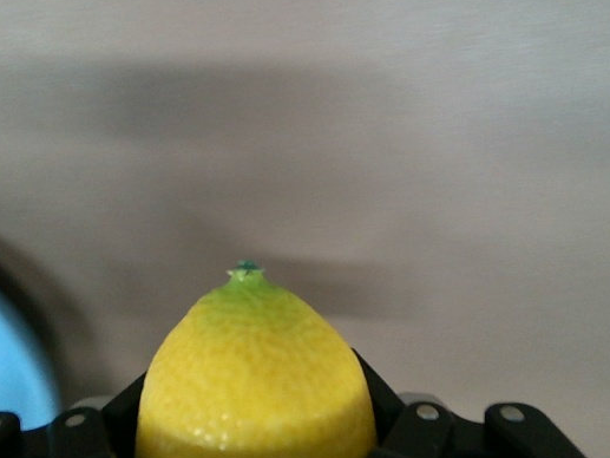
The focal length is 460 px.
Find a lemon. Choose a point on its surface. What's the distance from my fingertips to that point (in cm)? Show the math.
Where the fingertips would meet: pixel (264, 359), depth ≈ 16.4 cm
Lemon: pixel (256, 388), depth ≈ 9.8 cm
Forward = object depth − fingertip depth = 9.8 − 16.4 = -6.6 cm
Right of the fingertips ≈ 0.3 cm
Down from the fingertips ≈ -1.8 cm
Straight-line distance = √(forward² + right² + down²) = √((-6.6)² + 0.3² + (-1.8)²) = 6.8 cm
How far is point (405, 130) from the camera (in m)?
0.200
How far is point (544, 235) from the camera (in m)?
0.207
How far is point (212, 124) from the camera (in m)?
0.206
